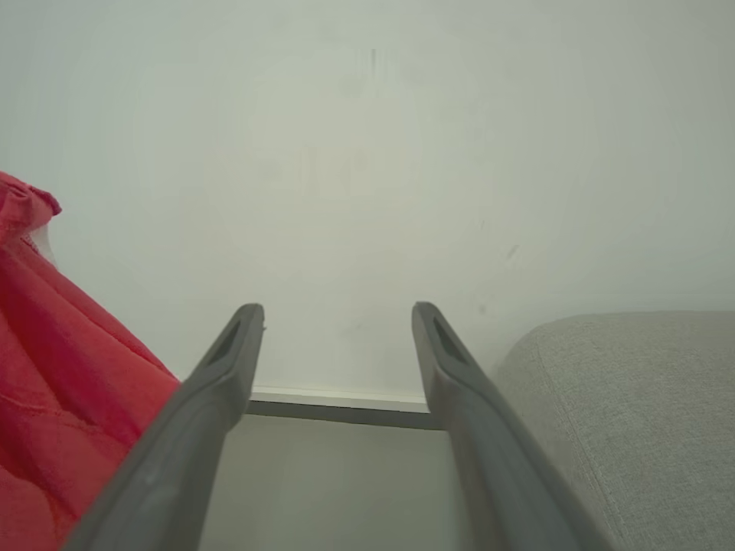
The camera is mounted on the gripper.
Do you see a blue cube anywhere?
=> No
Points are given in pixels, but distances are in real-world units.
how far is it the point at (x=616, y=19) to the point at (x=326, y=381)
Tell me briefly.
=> approx 611 millimetres
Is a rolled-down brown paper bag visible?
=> No
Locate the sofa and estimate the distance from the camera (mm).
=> (x=687, y=398), 257 millimetres
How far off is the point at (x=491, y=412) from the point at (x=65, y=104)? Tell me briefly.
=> I'd say 683 millimetres.
